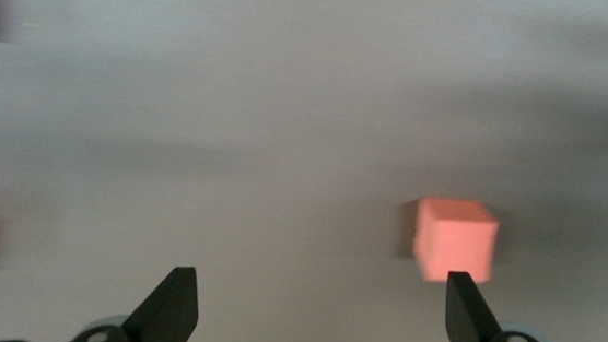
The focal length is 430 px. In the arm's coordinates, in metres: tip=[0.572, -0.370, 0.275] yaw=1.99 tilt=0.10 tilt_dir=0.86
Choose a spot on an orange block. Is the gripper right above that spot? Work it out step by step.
Orange block: at (456, 228)
Spot straight below the gripper: (327, 148)
Offset right in the image ≈ 0.121 m
Offset up in the image ≈ -0.073 m
Image right, in the arm's axes = (cos(yaw), sin(yaw)) = (cos(1.99), sin(1.99)) = (-0.407, 0.913)
Image up, in the arm's axes = (-sin(yaw), cos(yaw)) = (-0.913, -0.407)
Move = offset right · image right + offset up · image up = 0.121 · (-0.407, 0.913) + (-0.073) · (-0.913, -0.407) = (0.017, 0.140) m
Target = tip + move = (0.572, -0.370) + (0.017, 0.140) = (0.589, -0.230) m
Distance to move = √(0.017² + 0.140²) = 0.141 m
Lined up (within 0.02 m)? 0.141 ≥ 0.02, so no
